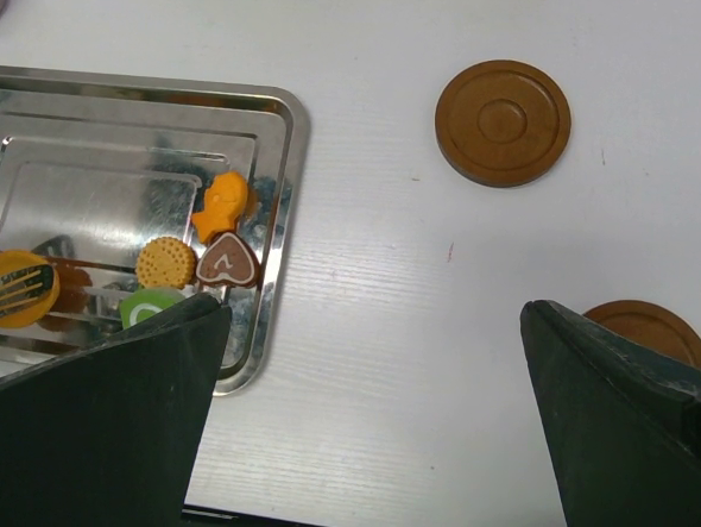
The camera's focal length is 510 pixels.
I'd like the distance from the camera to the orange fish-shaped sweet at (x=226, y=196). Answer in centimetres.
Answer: About 41.4 cm from the camera.
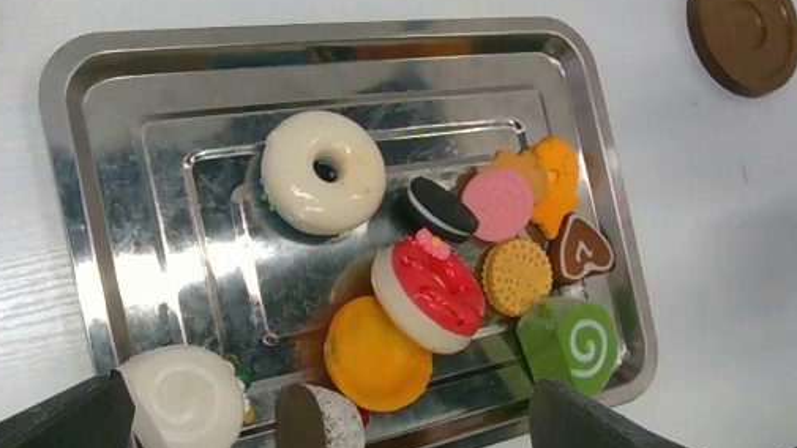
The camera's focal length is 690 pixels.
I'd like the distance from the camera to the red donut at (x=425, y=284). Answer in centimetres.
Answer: About 35.0 cm from the camera.
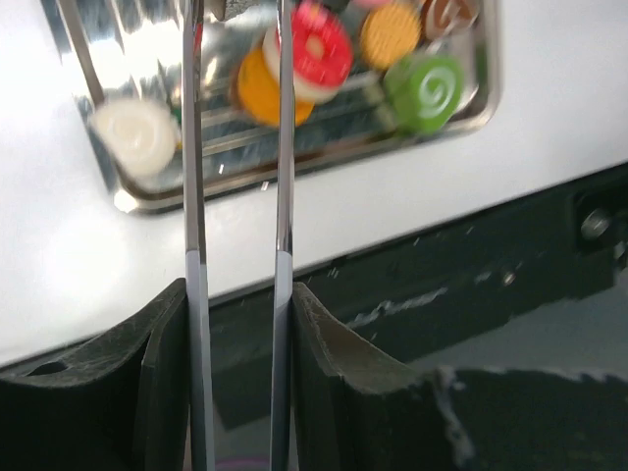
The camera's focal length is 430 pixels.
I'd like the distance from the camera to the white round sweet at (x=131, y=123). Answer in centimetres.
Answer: About 29.5 cm from the camera.
